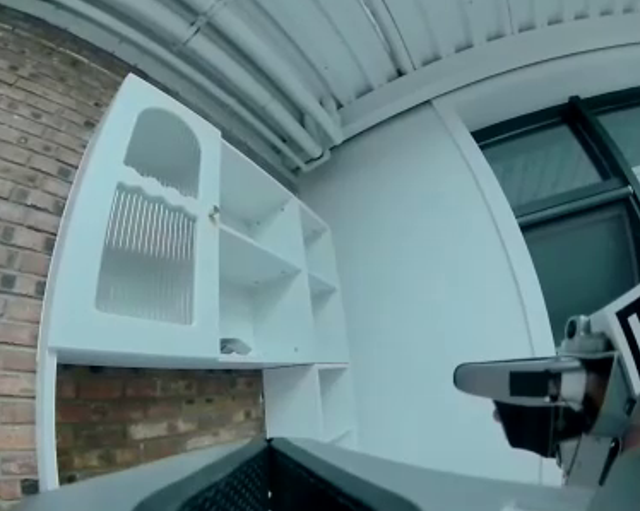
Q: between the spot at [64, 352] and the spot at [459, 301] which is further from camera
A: The spot at [459, 301]
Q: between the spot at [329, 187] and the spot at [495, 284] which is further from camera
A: The spot at [329, 187]
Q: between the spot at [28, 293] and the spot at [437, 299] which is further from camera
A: The spot at [437, 299]
